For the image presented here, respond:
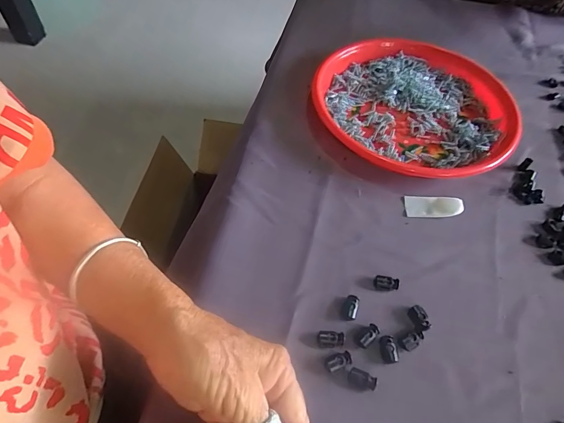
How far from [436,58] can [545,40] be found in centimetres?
20.8

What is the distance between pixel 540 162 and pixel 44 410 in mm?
521

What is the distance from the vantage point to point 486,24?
61.7 cm

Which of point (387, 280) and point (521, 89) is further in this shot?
point (521, 89)

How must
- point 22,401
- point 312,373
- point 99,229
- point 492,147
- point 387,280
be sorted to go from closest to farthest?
point 22,401, point 99,229, point 312,373, point 387,280, point 492,147

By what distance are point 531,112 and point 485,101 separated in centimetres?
6.5

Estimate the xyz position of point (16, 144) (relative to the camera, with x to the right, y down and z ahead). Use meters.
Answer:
(-0.164, -0.041, 0.233)

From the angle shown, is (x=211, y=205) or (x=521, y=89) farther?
(x=521, y=89)

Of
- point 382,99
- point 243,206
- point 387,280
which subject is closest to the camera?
point 387,280

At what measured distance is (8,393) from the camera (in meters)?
0.208

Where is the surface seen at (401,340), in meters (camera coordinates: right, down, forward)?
(0.097, 0.105, 0.306)

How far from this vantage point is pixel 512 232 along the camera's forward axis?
37.6 centimetres

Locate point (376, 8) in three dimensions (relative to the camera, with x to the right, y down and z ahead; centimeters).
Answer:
(15.9, -33.9, 63.0)

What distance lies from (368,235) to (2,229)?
0.947 feet

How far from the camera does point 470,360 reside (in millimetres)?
303

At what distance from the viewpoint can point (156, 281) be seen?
24.2 centimetres

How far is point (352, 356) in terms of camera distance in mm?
298

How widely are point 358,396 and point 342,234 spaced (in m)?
0.143

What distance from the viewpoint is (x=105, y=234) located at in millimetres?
260

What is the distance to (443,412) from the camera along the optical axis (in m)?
0.281

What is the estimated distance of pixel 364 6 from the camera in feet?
2.061

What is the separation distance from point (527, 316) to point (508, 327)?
22 mm

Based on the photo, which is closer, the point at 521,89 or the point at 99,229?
the point at 99,229
